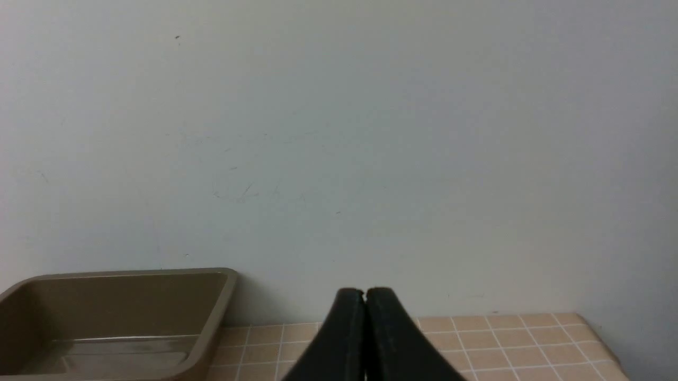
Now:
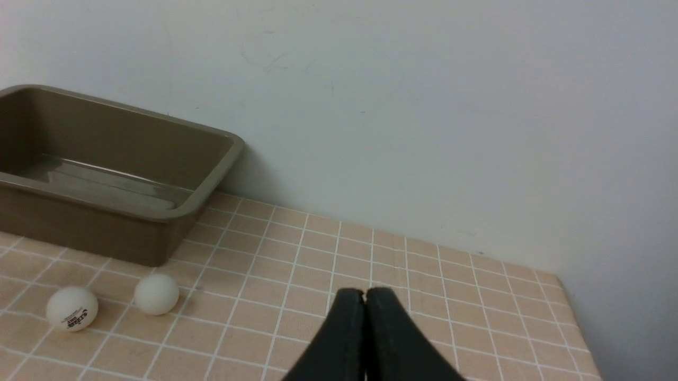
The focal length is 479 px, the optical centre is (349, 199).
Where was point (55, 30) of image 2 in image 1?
[43, 224]
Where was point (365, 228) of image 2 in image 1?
hidden
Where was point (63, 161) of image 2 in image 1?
[74, 341]
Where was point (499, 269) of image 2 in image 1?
[518, 323]
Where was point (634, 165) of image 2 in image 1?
[605, 188]
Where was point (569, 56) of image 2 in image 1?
[506, 112]
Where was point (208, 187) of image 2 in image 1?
[210, 330]
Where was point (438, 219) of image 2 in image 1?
[443, 291]
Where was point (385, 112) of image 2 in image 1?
[359, 207]
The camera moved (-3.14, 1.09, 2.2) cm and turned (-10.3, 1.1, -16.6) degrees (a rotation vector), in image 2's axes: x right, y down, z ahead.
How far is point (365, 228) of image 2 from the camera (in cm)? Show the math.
In image 1: hidden, so can't triangulate
Depth: about 69.0 cm
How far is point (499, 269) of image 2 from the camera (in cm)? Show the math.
In image 1: (518, 323)
Lens distortion: small
Without the rotation = (518, 323) rotated by (10.3, -1.1, 16.6) degrees = (473, 274)
Disparity in x = 473 - 499 = -26 px
Pixels from centre = 473 - 349 = 124 px
Depth = (focal length * move right - pixels from centre * move ahead) / disparity = (479 * (-3.14) - 124 * 2.2) / (-26) = (-1504.06 - 272.8) / (-26) = -1776.86 / (-26) = 68.3 cm
